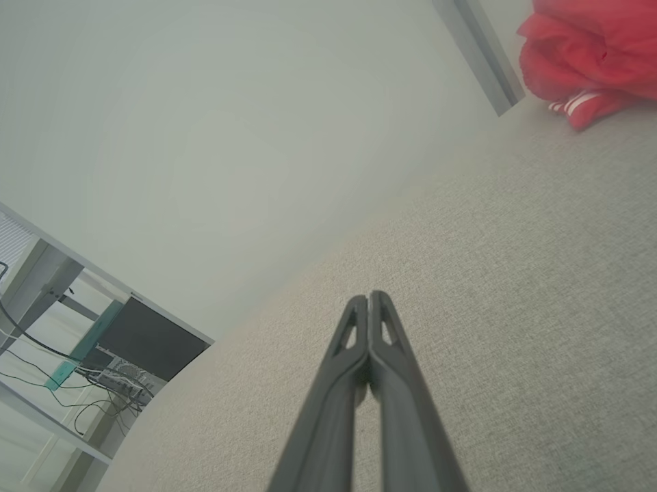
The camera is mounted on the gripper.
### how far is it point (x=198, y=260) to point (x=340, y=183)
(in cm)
41.3 cm

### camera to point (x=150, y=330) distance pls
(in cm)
149.1 cm

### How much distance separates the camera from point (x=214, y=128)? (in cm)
72.6 cm

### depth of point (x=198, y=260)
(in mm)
886 mm

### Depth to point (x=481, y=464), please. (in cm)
14.9 cm

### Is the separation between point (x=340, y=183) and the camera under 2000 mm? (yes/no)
Yes

